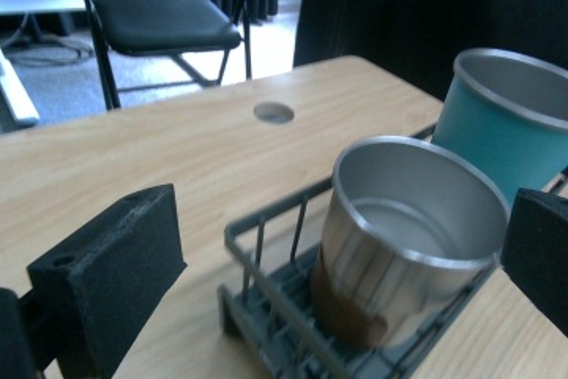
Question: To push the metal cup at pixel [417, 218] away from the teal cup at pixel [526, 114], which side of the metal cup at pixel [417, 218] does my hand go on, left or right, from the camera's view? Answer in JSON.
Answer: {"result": "right"}

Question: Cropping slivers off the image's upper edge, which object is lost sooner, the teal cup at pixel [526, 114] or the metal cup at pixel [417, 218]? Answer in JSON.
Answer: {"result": "the teal cup"}

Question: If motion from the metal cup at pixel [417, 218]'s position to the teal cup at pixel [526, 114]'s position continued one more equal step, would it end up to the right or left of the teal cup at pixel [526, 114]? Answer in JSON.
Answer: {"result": "right"}

